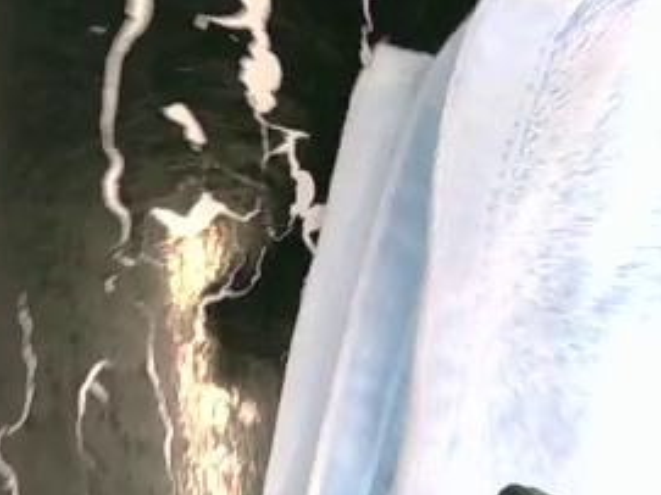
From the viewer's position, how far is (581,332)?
194 millimetres

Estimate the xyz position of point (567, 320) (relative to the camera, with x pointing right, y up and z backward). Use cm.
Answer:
(4.7, -1.5, -19.3)

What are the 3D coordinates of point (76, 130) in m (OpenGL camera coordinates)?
(-0.058, 0.027, -0.221)

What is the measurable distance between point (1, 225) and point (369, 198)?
8.8 centimetres

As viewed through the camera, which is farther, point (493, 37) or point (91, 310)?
point (91, 310)

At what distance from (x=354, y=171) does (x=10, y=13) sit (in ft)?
0.283

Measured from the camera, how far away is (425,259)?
0.644 feet

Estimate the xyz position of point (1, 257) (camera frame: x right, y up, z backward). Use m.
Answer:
(-0.080, -0.002, -0.226)

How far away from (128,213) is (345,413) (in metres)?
0.069

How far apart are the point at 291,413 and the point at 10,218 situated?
0.267 feet

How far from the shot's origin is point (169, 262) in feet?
0.728

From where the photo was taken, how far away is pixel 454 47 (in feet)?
0.642

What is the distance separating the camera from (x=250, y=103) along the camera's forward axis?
0.216m

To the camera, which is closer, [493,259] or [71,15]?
[493,259]

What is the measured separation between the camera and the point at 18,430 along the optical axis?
0.759 ft

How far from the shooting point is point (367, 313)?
0.205 meters

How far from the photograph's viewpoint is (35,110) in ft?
0.725

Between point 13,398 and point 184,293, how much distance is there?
53mm

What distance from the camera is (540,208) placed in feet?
0.625

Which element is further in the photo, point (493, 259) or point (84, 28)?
point (84, 28)
